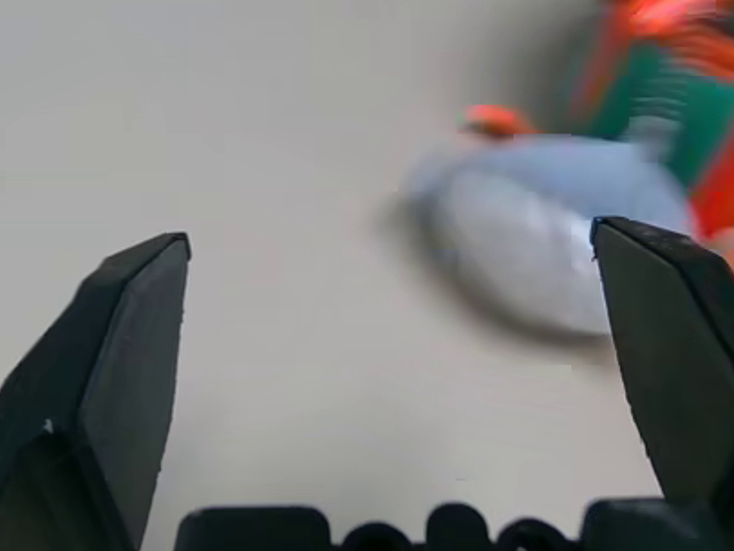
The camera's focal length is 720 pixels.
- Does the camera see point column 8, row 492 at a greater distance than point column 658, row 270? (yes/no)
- No
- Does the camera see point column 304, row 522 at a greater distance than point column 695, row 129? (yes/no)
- No
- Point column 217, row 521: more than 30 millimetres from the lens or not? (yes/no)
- Yes
